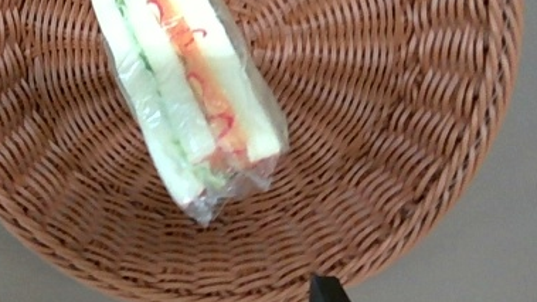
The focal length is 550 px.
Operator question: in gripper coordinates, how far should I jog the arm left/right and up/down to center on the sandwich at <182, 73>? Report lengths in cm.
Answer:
0.8 cm right, 5.6 cm up.
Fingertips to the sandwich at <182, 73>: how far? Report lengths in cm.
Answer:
8.9 cm.
